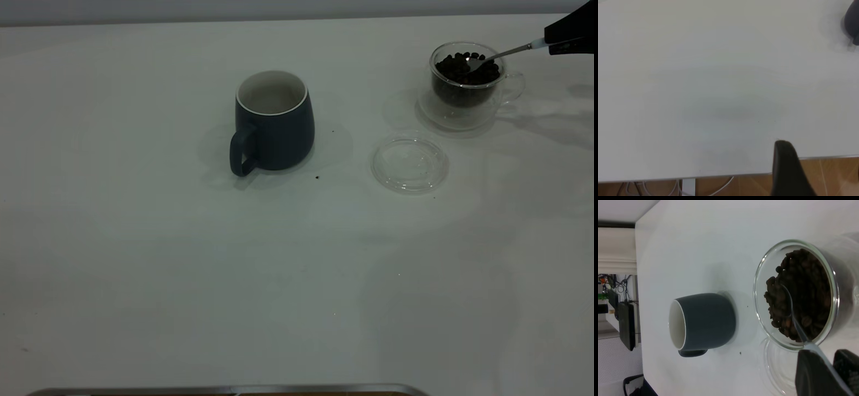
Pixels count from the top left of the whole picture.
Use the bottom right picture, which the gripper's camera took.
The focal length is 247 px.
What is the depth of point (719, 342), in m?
0.399
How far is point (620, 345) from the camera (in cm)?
285.9
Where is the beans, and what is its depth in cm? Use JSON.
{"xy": [802, 294], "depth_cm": 20.5}
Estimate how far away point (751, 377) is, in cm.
38.0
